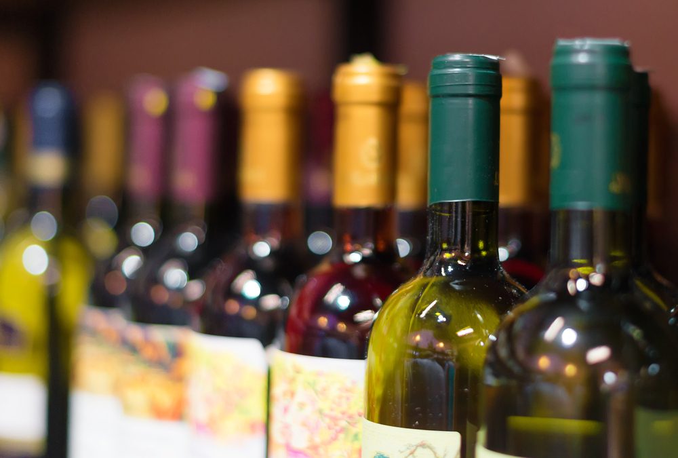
From where the camera stands, is the yellow foil capsule at (365,132) or the bottle neck at (590,240) closer?
A) the yellow foil capsule
B) the bottle neck

B)

Do you think the bottle mouth at (465,74) or point (495,0) is closer to the camera?
A) point (495,0)
B) the bottle mouth at (465,74)

B)

How much further from the camera does point (230,218) appear to be than the bottle cap top at (590,63)?
A) 15.3 inches
B) 9.7 inches

A)

If you stretched a string from the bottle cap top at (590,63) straight to the bottle mouth at (465,74), how long would it be?
A) 2.4 inches
B) 1.3 inches
C) 4.4 inches

A)

